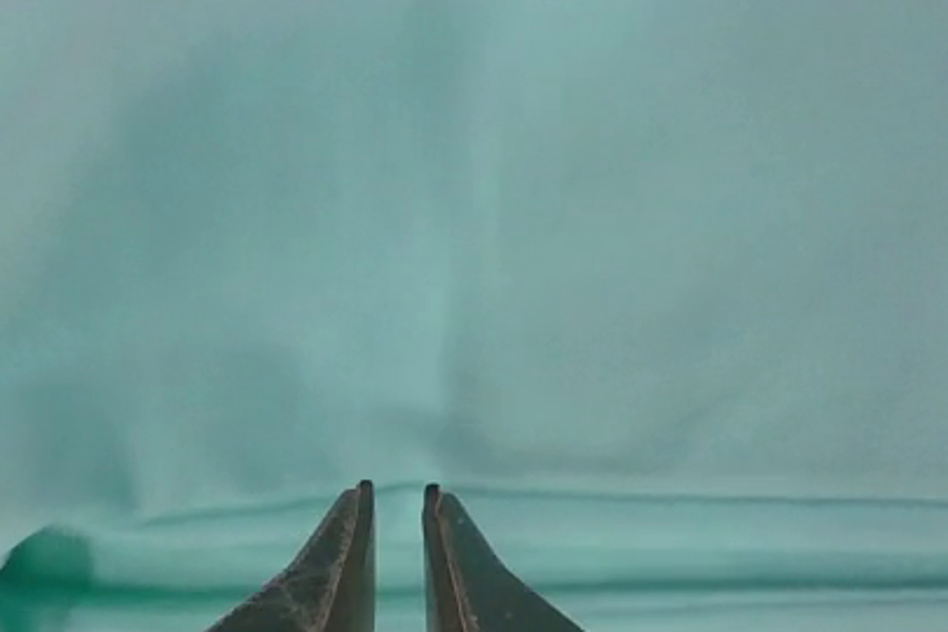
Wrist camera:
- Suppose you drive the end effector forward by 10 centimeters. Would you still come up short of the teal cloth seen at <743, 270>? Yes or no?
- No.
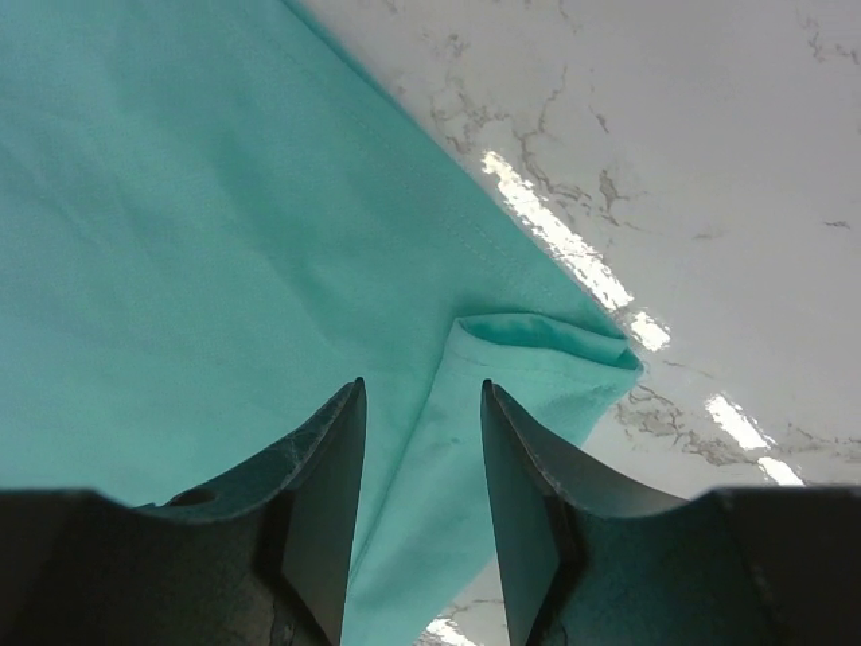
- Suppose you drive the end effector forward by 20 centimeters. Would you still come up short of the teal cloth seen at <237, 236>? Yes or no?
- No.
